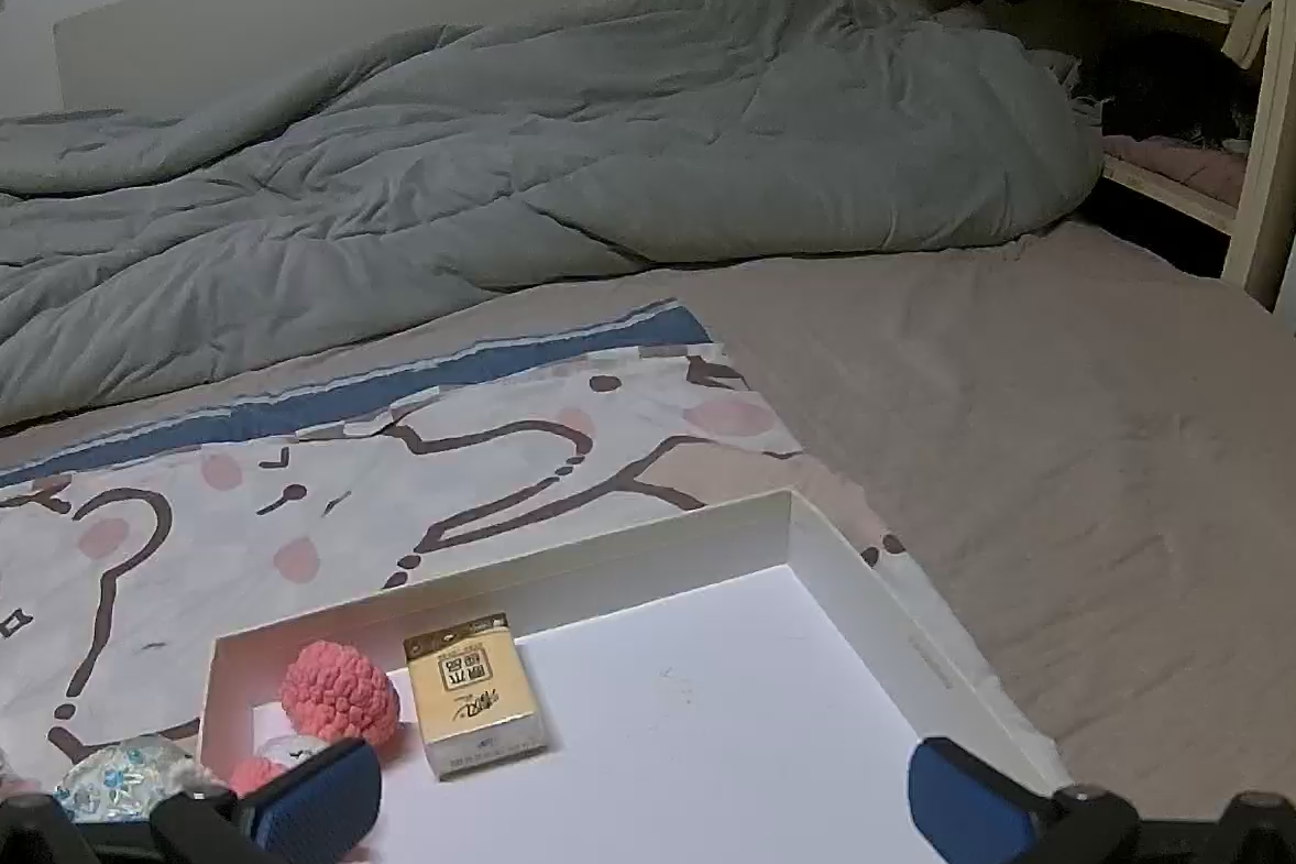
Facing the lens head-on, would the pink knitted doll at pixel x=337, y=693 be off to your left or right? -> right
Suppose a toy car drives from the pink knitted doll straight to the photo's right side. Does it have to cross the middle of the photo? -> yes
